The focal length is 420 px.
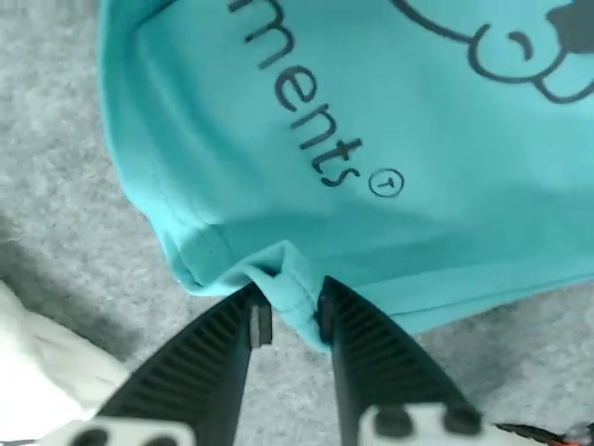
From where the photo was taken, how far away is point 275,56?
0.439 ft

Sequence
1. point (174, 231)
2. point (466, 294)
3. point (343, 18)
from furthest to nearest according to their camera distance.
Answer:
point (466, 294) > point (174, 231) > point (343, 18)

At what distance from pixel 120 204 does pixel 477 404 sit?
0.710 ft

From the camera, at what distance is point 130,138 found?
5.38 inches

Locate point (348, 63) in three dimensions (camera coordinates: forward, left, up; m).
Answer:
(0.139, -0.017, 0.053)

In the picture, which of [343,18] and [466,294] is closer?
[343,18]

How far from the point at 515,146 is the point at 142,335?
0.571 ft

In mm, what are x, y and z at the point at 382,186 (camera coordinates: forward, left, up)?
(158, -33, 14)

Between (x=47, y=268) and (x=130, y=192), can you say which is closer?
(x=130, y=192)

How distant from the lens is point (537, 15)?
0.135 meters

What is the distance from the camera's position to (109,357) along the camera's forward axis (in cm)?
19.6

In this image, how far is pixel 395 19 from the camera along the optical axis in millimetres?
136

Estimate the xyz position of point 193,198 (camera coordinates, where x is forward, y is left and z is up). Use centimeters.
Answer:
(15.0, 3.7, 0.9)

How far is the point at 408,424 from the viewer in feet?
0.242

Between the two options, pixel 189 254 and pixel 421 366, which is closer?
pixel 421 366

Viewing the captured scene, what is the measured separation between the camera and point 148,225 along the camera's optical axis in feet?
0.534

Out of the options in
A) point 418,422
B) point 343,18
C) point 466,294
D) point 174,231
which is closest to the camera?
point 418,422

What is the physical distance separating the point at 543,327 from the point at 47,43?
24.2 centimetres

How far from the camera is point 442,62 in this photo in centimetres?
13.9

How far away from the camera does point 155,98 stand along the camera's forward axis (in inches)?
5.27

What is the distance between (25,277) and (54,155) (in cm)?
5.7

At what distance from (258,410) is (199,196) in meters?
0.131
